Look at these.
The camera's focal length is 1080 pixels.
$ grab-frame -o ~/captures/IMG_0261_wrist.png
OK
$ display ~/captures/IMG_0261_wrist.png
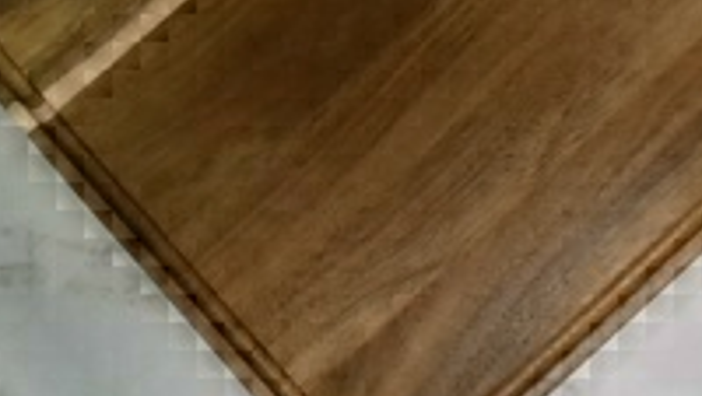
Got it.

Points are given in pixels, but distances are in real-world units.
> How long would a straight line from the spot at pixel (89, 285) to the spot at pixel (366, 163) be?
130mm
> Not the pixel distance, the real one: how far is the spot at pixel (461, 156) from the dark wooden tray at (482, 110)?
21mm
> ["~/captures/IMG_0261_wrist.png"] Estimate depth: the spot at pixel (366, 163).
452mm
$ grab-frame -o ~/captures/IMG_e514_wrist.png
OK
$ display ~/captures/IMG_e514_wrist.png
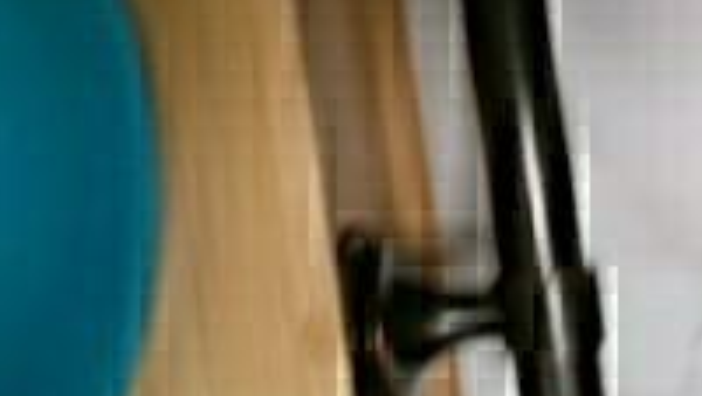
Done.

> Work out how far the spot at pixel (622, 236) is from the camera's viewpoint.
338mm
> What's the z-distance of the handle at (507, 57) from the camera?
253mm
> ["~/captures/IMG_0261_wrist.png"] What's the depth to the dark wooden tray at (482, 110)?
447mm
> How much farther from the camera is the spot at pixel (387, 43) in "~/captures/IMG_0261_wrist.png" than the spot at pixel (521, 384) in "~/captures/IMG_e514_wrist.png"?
190mm
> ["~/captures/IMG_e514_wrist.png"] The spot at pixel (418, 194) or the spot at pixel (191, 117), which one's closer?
the spot at pixel (191, 117)
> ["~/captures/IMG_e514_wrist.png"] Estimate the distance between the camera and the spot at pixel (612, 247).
340mm
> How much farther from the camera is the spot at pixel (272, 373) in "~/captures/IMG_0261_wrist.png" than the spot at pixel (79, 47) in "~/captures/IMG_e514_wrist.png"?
234mm
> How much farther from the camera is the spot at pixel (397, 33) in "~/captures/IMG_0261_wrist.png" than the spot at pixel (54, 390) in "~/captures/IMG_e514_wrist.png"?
224mm
